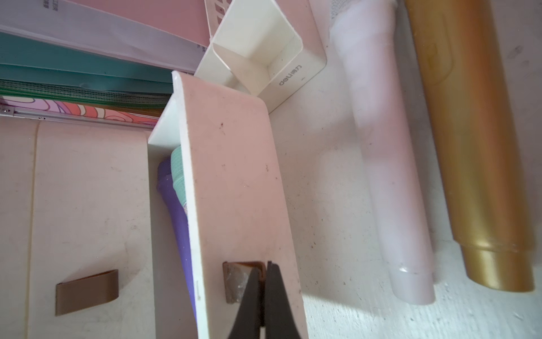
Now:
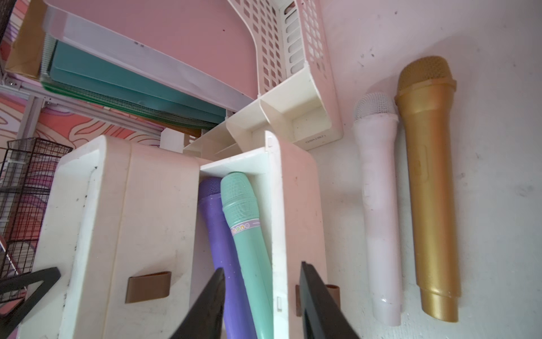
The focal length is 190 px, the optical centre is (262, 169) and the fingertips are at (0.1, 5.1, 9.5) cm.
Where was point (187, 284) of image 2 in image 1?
[149, 281]
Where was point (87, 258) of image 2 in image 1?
out of view
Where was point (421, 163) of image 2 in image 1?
[438, 46]
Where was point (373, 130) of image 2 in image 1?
[355, 25]
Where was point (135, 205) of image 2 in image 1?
[54, 195]
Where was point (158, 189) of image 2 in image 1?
[87, 173]
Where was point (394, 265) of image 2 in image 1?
[414, 218]
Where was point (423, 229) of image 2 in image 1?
[454, 153]
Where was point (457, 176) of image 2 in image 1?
[507, 56]
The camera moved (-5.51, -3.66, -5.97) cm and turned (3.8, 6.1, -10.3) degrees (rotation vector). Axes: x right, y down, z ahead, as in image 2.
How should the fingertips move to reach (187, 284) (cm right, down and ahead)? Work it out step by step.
Match in image 1: (149, 281)
Lens distortion: small
With the camera's turn undone = (149, 281) rotated by (-3.8, -6.1, 10.3) degrees = (92, 282)
Shift in x = 92 - 187 = -95 px
Pixels from centre = 92 - 262 = -170 px
Depth = (focal length * move right - pixels from centre * move ahead) / shift = (190 * (-5.51) - (-170) * (-5.97)) / (-95) = (-1046.9 - 1014.9) / (-95) = -2061.8 / (-95) = 21.7 cm
Right of the camera ~ -8.6 cm
Down from the camera ~ 12.2 cm
From the fingertips = (right, down, depth) - fingertips = (-8.6, 12.2, 21.7) - (0.1, 5.1, 9.5) = (-8.7, 7.1, 12.2) cm
If I closed now, would that point be between the fingertips? no
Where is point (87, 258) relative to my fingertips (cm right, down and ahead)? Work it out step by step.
Match in image 1: out of view, so can't triangulate
Depth by eye ~ 16.0 cm
Right of the camera ~ -14.8 cm
Down from the camera ~ 7.1 cm
From the fingertips = (right, down, depth) - fingertips = (-14.8, 7.1, 16.0) - (0.1, 5.1, 9.5) = (-14.9, 2.0, 6.5) cm
If I closed now, would that point be between the fingertips? no
